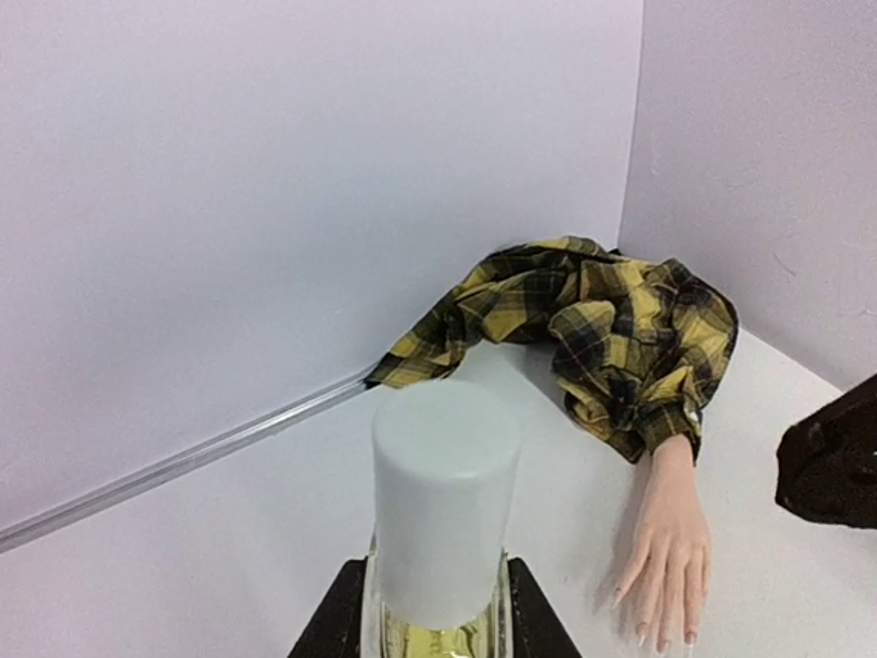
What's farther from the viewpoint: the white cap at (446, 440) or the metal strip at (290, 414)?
metal strip
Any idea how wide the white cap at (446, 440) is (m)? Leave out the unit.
0.015
